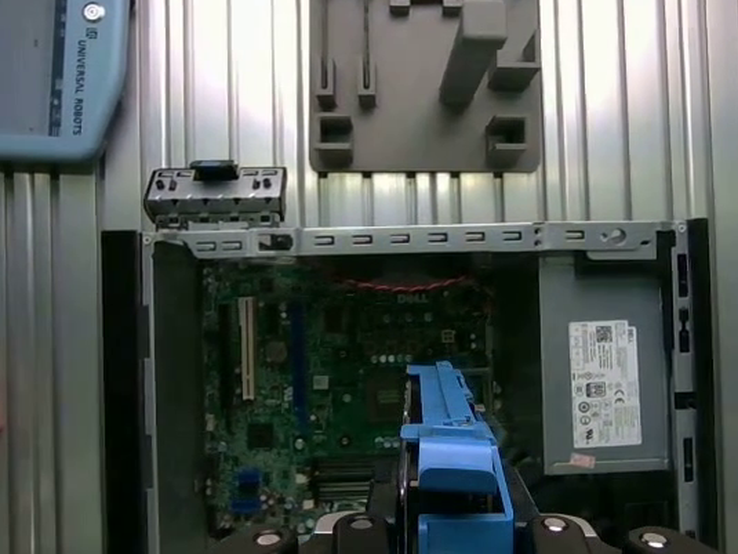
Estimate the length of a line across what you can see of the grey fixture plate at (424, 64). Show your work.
True size ~ 19.9 cm
Opposite edges: (311, 55), (540, 55)
Size in pixels = 540 - 311 = 229 px
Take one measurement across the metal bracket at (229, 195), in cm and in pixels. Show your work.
True size ~ 9.0 cm
Opposite edges: (145, 195), (284, 195)
Size in pixels = 284 - 145 = 139 px
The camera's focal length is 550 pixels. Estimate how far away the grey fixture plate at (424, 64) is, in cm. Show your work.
Distance from the camera = focal length * true size / size in pixels = 550 * 19.9 / 229 = 47.8 cm
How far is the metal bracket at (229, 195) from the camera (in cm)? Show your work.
Distance from the camera = focal length * true size / size in pixels = 550 * 9.0 / 139 = 35.6 cm
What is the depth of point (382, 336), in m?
0.47
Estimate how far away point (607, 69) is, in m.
0.51
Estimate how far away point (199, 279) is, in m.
0.45
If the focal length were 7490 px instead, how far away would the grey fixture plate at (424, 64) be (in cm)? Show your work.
Distance from the camera = focal length * true size / size in pixels = 7490 * 19.9 / 229 = 650.9 cm
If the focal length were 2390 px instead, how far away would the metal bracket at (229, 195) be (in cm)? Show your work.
Distance from the camera = focal length * true size / size in pixels = 2390 * 9.0 / 139 = 154.7 cm
